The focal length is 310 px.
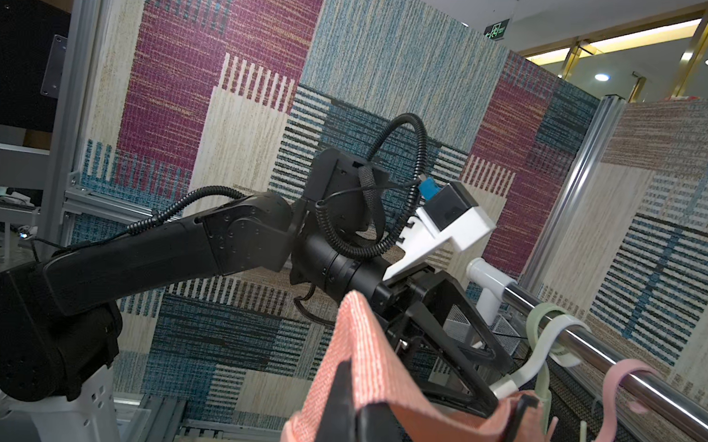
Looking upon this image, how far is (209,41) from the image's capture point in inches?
21.35

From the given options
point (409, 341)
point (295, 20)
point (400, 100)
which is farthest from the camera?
point (400, 100)

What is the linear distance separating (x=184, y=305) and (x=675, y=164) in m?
1.006

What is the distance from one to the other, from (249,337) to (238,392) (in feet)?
0.474

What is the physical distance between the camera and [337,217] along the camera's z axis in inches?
12.43

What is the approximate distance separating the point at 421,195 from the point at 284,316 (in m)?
0.553

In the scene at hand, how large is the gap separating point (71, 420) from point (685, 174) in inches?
38.22

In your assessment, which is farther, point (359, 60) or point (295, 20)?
point (359, 60)

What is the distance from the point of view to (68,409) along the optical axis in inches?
13.64

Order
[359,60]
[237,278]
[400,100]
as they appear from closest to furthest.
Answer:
[359,60] < [400,100] < [237,278]

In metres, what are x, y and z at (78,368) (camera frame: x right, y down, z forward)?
(-0.288, 0.144, 0.338)

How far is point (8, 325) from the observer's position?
315 mm

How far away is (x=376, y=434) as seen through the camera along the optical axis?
0.226ft

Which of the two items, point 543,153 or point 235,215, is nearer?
point 235,215

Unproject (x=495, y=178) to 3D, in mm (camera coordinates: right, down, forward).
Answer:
(329, -95, 731)

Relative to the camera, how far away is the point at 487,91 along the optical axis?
2.174 ft

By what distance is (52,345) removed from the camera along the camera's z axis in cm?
32.4

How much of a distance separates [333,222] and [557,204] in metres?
0.700

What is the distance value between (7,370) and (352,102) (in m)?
0.578

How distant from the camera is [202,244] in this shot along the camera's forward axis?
1.048 ft

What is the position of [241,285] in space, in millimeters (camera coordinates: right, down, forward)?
(-246, 129, 696)

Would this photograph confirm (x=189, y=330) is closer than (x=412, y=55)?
No

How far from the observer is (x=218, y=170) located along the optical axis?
2.009 ft
